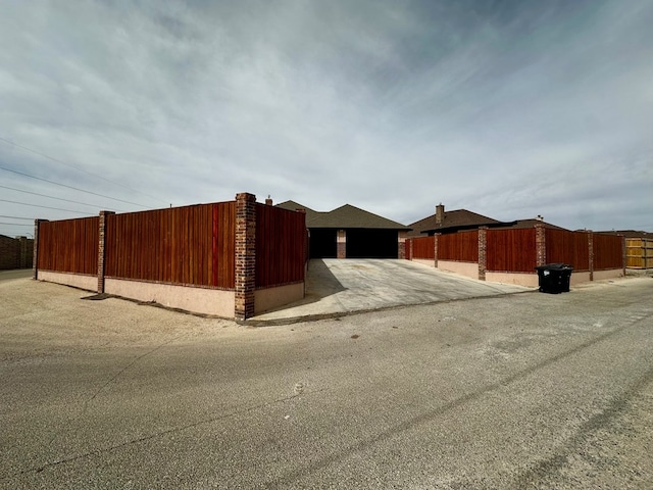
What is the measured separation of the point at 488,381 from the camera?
3.79m

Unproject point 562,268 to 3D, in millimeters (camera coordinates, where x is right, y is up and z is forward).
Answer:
(9870, -1002, 11922)

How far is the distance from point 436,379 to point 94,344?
20.3 ft

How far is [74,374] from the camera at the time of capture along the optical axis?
161 inches

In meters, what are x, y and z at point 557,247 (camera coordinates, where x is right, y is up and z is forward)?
(11.66, -0.13, 14.40)

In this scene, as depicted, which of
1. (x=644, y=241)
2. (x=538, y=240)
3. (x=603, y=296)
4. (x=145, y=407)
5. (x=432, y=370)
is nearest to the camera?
(x=145, y=407)

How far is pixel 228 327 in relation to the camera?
6.80 m

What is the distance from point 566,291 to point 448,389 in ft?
40.8

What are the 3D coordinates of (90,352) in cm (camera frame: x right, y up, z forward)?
(-417, -190, 504)

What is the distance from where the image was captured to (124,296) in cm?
970

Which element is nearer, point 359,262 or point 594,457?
point 594,457

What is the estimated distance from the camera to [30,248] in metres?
23.2

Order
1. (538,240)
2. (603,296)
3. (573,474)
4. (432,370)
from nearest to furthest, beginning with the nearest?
(573,474) → (432,370) → (603,296) → (538,240)

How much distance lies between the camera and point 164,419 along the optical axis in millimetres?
2961

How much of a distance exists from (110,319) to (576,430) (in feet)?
30.0

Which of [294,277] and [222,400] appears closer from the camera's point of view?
[222,400]

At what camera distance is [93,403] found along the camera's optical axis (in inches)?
129

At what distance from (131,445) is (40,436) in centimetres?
94

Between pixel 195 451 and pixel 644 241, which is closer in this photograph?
pixel 195 451

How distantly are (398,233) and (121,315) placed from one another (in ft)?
78.7

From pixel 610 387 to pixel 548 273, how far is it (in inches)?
405

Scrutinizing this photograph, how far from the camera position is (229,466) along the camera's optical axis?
89.7 inches

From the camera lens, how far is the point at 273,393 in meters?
3.51
